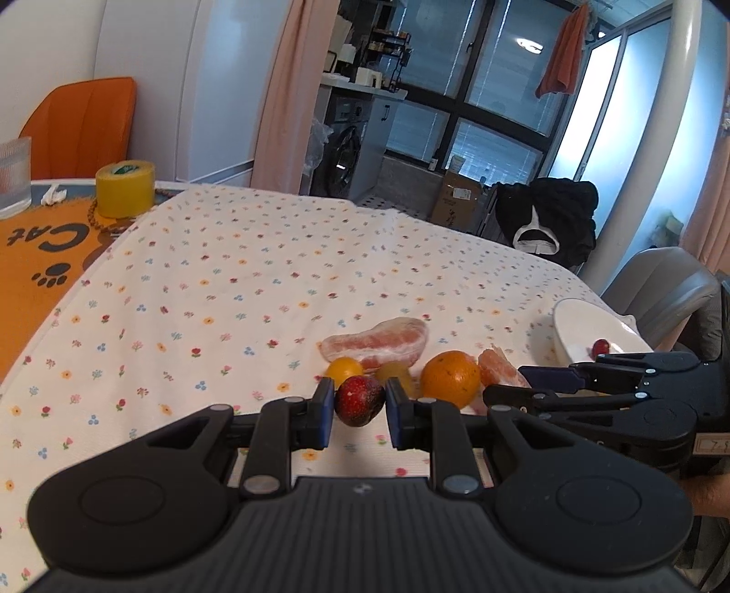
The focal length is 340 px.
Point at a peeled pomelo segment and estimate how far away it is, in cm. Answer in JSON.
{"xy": [393, 340], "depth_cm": 24.3}
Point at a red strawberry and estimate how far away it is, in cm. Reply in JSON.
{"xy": [361, 396], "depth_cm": 13.8}
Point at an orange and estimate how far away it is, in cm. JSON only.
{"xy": [450, 377], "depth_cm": 21.1}
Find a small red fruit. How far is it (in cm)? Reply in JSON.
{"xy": [602, 346], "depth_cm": 31.3}
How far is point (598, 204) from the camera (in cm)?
122.1
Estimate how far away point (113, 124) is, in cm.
61.9
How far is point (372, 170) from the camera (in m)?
2.54
